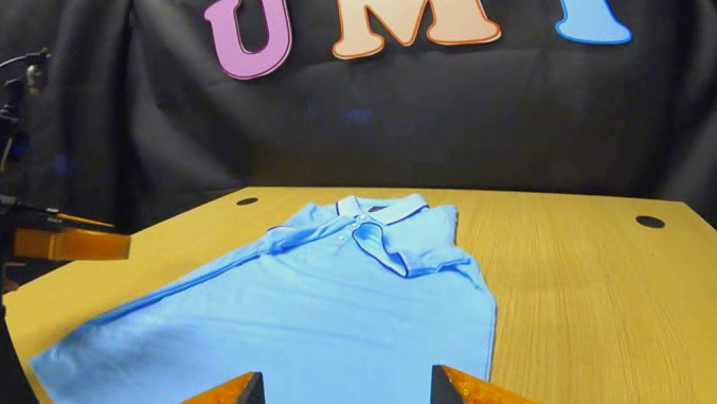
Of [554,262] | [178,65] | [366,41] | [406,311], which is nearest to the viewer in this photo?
[406,311]

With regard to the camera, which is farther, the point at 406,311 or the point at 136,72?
the point at 136,72

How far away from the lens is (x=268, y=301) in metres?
0.351

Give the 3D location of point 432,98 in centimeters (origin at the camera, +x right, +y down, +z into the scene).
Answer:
(15.5, -24.7, 66.9)

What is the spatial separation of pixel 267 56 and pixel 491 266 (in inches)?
28.28

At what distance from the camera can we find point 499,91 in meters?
0.610

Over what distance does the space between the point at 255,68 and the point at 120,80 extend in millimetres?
537

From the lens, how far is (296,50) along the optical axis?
2.371 feet

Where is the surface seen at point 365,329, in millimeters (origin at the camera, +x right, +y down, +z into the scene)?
(8, 132, 293)

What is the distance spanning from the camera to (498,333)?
0.868 feet

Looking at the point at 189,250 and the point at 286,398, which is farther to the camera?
the point at 189,250

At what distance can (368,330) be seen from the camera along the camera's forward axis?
11.47 inches

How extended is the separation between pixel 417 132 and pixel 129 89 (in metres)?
0.940

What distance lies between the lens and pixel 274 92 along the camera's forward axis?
78.5 cm

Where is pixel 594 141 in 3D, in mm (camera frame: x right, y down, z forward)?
(480, -151, 561)

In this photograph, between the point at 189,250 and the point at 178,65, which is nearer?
the point at 189,250

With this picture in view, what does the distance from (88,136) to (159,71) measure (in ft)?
1.047

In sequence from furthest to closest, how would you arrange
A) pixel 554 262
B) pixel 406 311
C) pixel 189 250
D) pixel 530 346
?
pixel 189 250 → pixel 554 262 → pixel 406 311 → pixel 530 346

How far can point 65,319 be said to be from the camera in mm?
316

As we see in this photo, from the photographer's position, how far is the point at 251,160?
892mm

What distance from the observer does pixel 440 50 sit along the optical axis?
2.047ft

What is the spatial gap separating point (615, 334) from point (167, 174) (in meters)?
1.145

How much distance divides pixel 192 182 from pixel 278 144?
1.122 ft
